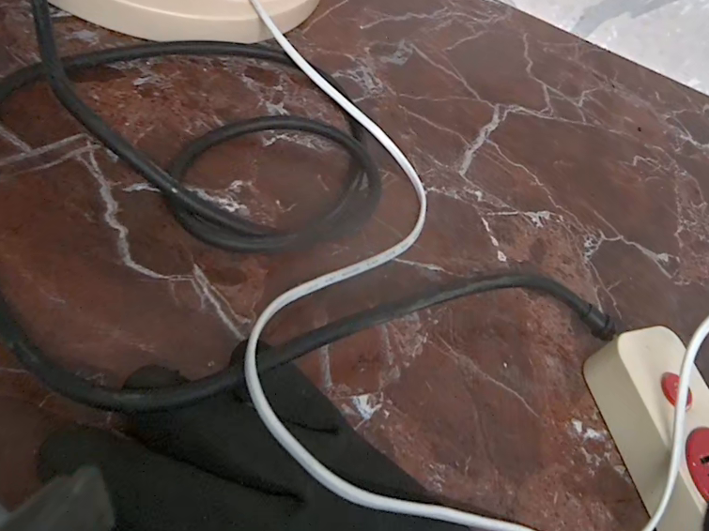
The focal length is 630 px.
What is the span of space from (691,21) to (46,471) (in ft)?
1.91

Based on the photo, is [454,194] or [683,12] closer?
[454,194]

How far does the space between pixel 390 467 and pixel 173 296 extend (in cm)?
10.9

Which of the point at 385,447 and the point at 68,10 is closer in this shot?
the point at 385,447

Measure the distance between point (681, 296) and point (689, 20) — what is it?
293mm

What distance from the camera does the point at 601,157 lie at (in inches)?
17.16

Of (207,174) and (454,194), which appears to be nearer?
(207,174)

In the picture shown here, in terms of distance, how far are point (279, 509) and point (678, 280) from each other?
0.958 feet

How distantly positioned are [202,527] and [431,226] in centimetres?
18.0

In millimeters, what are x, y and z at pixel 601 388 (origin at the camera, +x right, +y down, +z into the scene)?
(123, 55, 317)

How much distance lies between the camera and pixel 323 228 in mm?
303

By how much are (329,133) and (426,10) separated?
183 millimetres

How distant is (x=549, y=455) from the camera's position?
0.30 meters

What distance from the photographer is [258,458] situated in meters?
0.23

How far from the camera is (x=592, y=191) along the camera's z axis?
0.41m

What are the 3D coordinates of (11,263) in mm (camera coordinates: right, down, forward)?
(-131, -3, 258)

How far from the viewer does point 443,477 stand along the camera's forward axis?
0.903 feet

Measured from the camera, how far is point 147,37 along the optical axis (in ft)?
1.11

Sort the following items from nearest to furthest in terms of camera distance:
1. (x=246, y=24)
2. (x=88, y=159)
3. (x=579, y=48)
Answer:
(x=88, y=159) → (x=246, y=24) → (x=579, y=48)

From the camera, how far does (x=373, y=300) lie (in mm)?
306

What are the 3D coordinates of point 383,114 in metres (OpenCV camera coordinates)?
(0.019, -0.087, 0.378)

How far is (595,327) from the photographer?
34.5cm

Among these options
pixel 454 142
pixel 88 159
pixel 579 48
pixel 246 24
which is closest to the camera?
pixel 88 159
